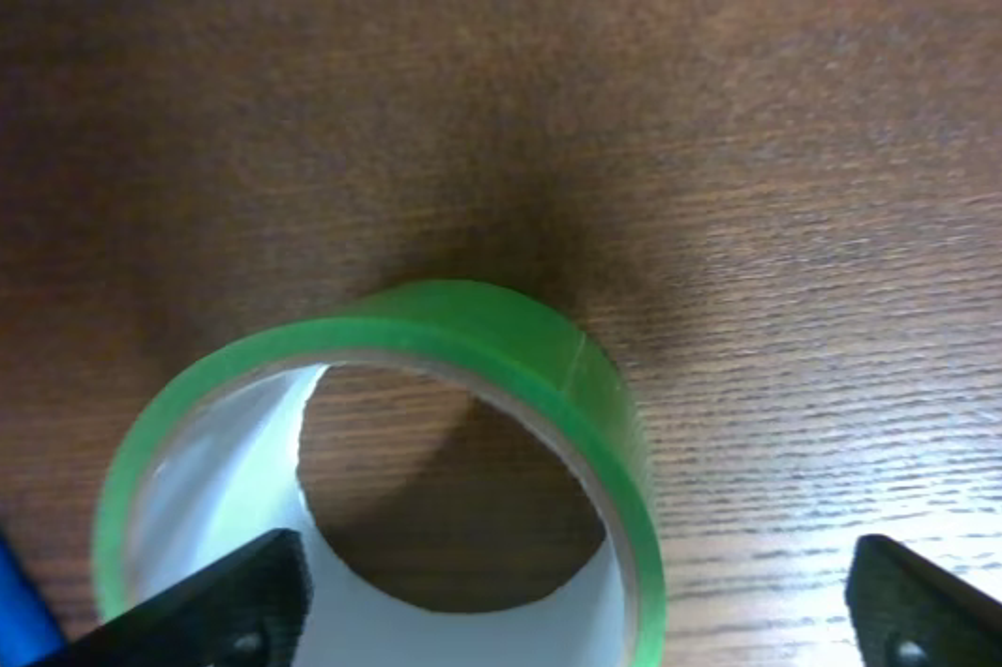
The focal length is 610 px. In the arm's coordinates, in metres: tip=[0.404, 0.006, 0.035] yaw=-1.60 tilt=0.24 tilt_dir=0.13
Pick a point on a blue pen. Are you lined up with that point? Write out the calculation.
Blue pen: at (25, 637)
Going straight down, the gripper lands at: (589, 451)
Offset right in the picture: about -0.138 m
Offset up in the picture: about -0.050 m
Picture right, in the arm's axes = (cos(yaw), sin(yaw)) = (cos(-1.60), sin(-1.60)) = (-0.029, -1.000)
Picture up, in the arm's axes = (-sin(yaw), cos(yaw)) = (1.000, -0.029)
Move = offset right * picture right + offset up * picture up = -0.138 * (-0.029, -1.000) + (-0.050) * (1.000, -0.029) = (-0.046, 0.139) m
Target = tip + move = (0.404, 0.006) + (-0.046, 0.139) = (0.358, 0.145) m
Length of the move = sqrt((-0.046)^2 + 0.139^2) = 0.146 m
Lined up (within 0.02 m)? 0.146 >= 0.02, so no
